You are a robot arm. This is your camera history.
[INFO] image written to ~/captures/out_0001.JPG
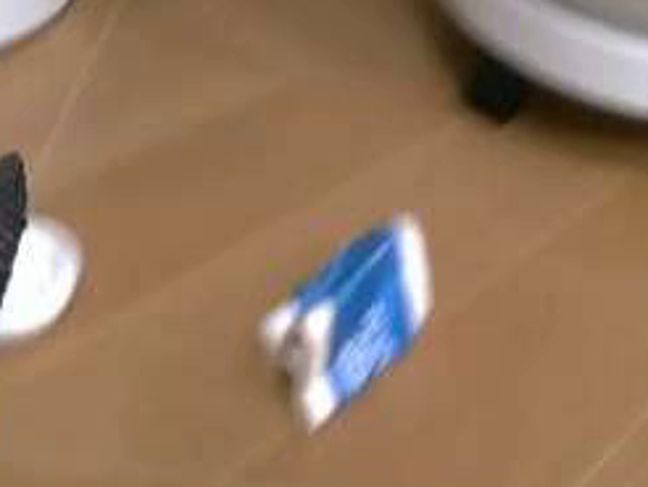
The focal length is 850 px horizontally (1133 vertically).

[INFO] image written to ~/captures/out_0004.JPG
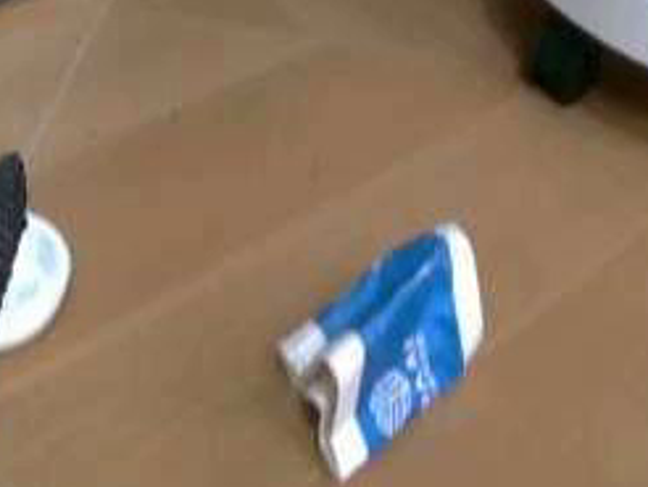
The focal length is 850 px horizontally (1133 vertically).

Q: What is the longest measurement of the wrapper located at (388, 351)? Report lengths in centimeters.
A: 11.9
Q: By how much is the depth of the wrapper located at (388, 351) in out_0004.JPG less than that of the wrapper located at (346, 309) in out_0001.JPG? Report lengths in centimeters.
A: 9.6
